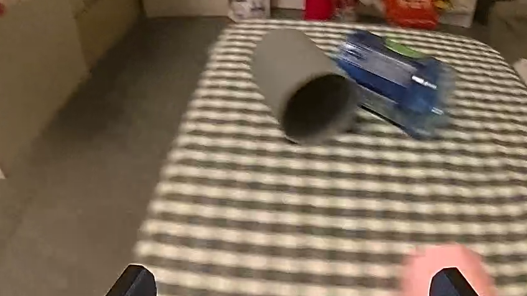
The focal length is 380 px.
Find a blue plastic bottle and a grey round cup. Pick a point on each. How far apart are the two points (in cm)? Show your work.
Blue plastic bottle: pixel (404, 84), depth ~ 31.5 cm
Grey round cup: pixel (311, 99), depth ~ 35.7 cm
Offset across the image ~ 7.9 cm
Depth offset = 35.7 - 31.5 = 4.2 cm
Total distance = sqrt(offset across the image**2 + depth offset**2) = sqrt(7.9**2 + 4.2**2) = 8.9 cm
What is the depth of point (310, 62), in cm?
30.3
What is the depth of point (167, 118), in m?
1.184
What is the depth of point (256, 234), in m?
0.264
